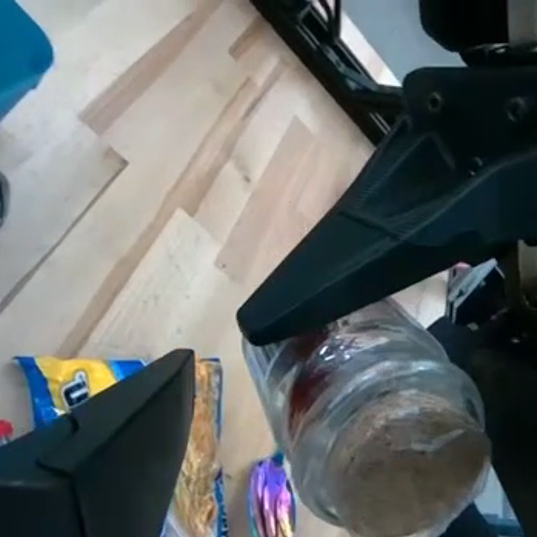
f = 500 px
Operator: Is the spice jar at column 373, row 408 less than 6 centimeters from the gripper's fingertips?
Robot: yes
